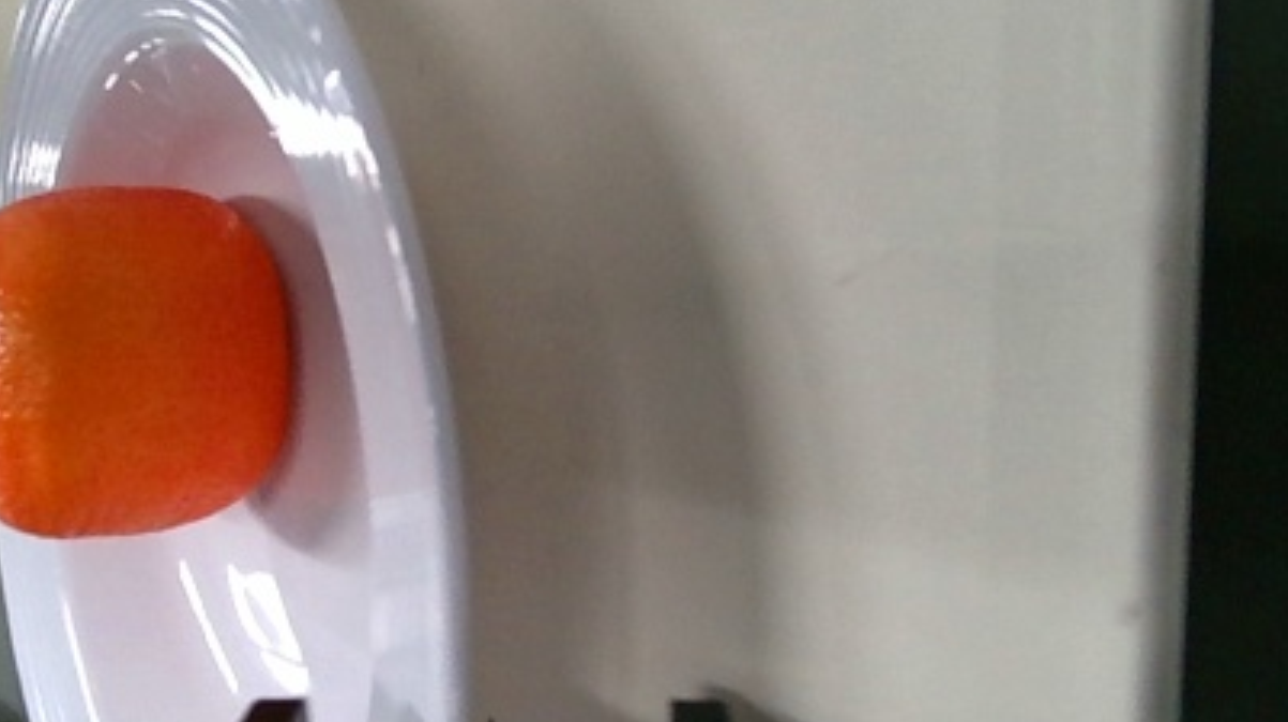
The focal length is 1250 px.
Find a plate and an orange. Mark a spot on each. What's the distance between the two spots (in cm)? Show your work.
Plate: at (184, 43), depth ≈ 23.1 cm
Orange: at (120, 357), depth ≈ 21.9 cm
Gap across the image ≈ 5.9 cm
Depth gap = 23.1 − 21.9 = 1.2 cm
Total distance = √(gap across the image² + depth gap²) = √(5.9² + 1.2²) = 6.0 cm
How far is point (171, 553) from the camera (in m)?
0.304
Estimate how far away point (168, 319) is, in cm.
22.4
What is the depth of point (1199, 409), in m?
0.115
